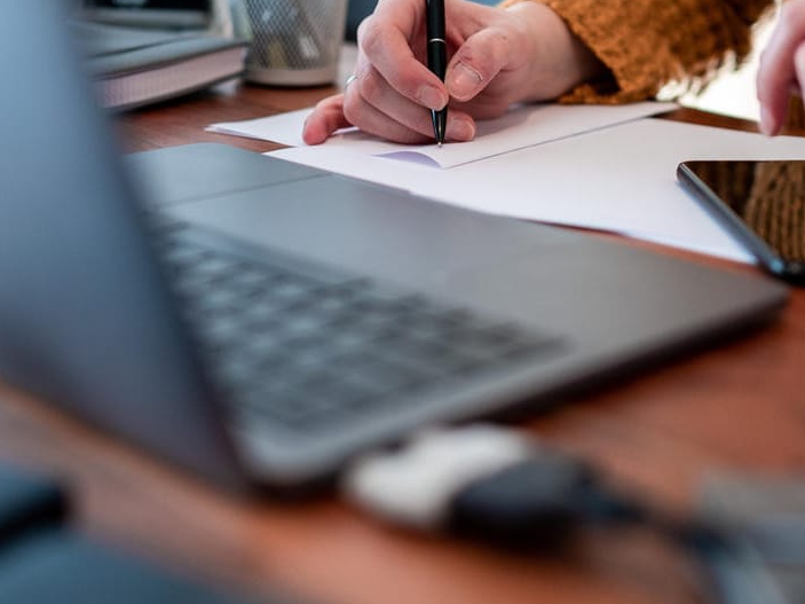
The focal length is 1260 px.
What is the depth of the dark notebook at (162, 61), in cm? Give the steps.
Edge pixels: (82, 43), (245, 56)
Physical size ≈ 11.6 cm
Size in pixels = √((245 − 82)² + (56 − 43)²) = 164 px
Distance from the camera = focal length × physical size ÷ size in pixels = 1260 × 11.6 ÷ 164 = 89.1 cm
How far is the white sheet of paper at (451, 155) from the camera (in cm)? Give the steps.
Edge pixels: (212, 126), (661, 114)
Physical size ≈ 28.2 cm
Size in pixels = √((661 − 212)² + (126 − 114)²) = 449 px
Distance from the camera = focal length × physical size ÷ size in pixels = 1260 × 28.2 ÷ 449 = 79.1 cm
